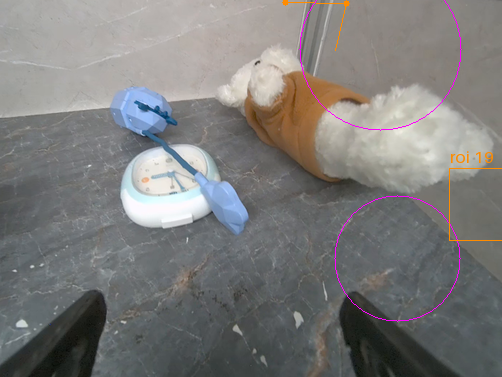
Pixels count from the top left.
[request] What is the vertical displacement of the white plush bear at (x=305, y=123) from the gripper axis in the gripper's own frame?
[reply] 8 millimetres up
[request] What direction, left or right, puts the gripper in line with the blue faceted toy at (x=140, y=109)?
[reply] Left
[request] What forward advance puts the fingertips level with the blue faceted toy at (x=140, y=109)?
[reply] 232 millimetres
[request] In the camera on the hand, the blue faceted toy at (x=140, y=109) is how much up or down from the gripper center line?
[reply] 8 millimetres up
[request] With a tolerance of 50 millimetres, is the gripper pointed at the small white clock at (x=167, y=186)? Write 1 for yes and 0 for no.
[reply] 0
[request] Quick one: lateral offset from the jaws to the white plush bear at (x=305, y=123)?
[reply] 86 millimetres right
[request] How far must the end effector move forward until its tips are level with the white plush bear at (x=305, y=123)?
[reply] 178 millimetres
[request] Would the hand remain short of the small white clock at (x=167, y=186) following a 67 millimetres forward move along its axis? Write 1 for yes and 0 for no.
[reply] 1
